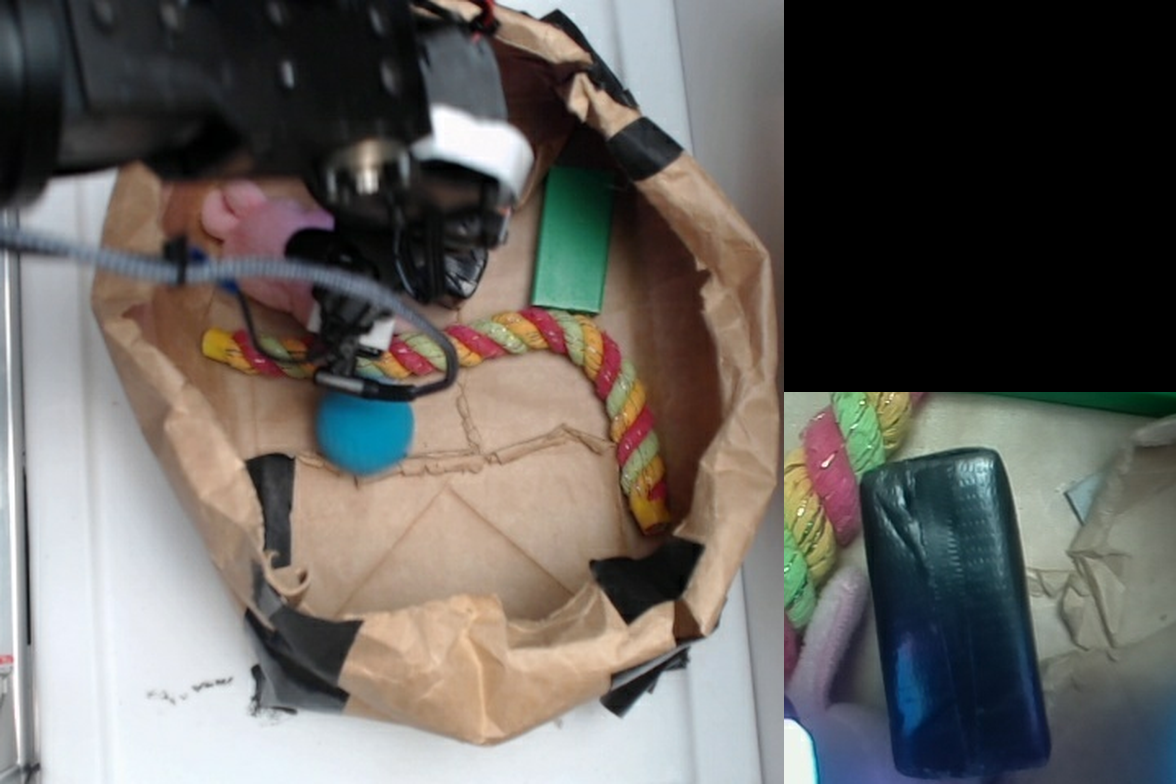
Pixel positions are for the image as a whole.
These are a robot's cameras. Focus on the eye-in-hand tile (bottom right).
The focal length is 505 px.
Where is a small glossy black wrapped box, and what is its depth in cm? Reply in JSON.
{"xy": [957, 610], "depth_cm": 6.9}
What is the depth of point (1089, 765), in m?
0.11
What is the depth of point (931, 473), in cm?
6.9
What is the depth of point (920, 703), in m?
0.07
